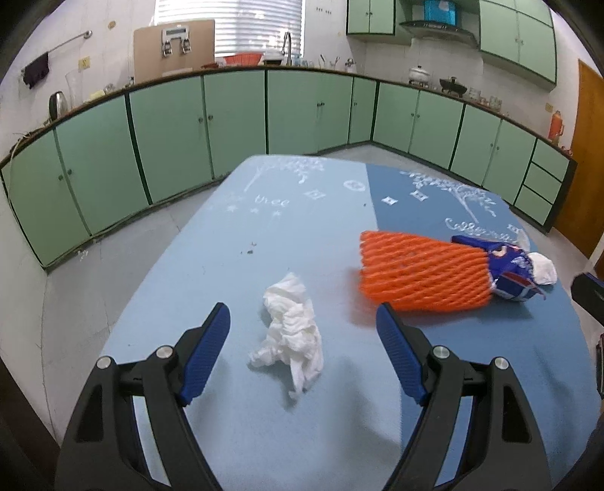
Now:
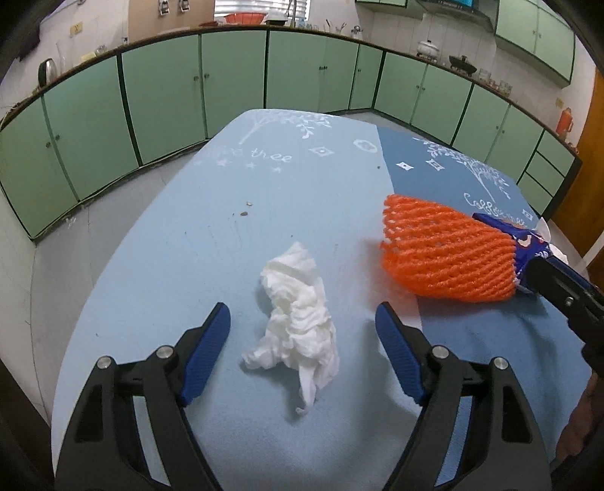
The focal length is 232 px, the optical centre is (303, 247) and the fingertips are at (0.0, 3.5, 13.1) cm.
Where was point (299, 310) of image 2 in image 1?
[289, 318]
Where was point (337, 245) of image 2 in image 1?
[325, 275]
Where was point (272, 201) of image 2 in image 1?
[272, 241]
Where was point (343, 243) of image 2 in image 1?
[330, 273]
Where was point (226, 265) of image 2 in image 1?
[235, 292]
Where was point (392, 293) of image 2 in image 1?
[368, 309]
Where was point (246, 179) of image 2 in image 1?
[250, 223]
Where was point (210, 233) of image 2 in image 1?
[223, 268]
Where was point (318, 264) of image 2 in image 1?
[308, 289]
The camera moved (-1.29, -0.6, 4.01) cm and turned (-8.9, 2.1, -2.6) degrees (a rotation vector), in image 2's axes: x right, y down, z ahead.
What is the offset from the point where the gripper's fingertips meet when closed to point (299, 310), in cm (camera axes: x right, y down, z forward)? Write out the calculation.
Same point in image 1: (289, 318)
Lens distortion: small
Without the rotation = (289, 318) rotated by (8.9, -2.1, 2.6) degrees = (279, 279)
Shift in y = 279 − 310 = -31 px
Pixels from centre = 279 − 247 = 32 px
Depth = (focal length × move down − pixels from centre × move ahead) ÷ shift = (232 × (-0.6) − 32 × 4.01) ÷ (-31) = (-139.2 − 128.32) ÷ (-31) = -267.52 ÷ (-31) = 8.6 cm
Right of the camera = (x − centre x) × depth ÷ focal length = (299 − 303) × 8.6 ÷ 232 = -0.1 cm
Down from the camera = (y − centre y) × depth ÷ focal length = (310 − 247) × 8.6 ÷ 232 = 2.3 cm
From the fingertips = (right, down, depth) − fingertips = (-0.1, 2.3, 8.6) − (0.0, 3.5, 13.1) = (-0.1, -1.2, -4.5) cm
Would the fingertips close on that exact spot? no
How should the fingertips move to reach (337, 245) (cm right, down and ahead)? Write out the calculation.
Same point in image 1: (325, 275)
Lens distortion: small
Without the rotation = (325, 275) rotated by (8.9, -2.1, 2.6) degrees = (316, 240)
Shift in x = 316 − 337 = -21 px
Pixels from centre = 316 − 303 = 13 px
Depth = (focal length × move right − pixels from centre × move ahead) ÷ shift = (232 × (-1.29) − 13 × 4.01) ÷ (-21) = (-299.28 − 52.13) ÷ (-21) = -351.41 ÷ (-21) = 16.7 cm
Right of the camera = (x − centre x) × depth ÷ focal length = (337 − 303) × 16.7 ÷ 232 = 2.4 cm
Down from the camera = (y − centre y) × depth ÷ focal length = (245 − 247) × 16.7 ÷ 232 = -0.1 cm
From the fingertips = (right, down, depth) − fingertips = (2.4, -0.1, 16.7) − (0.0, 3.5, 13.1) = (2.4, -3.6, 3.6) cm
Would the fingertips close on that exact spot? no
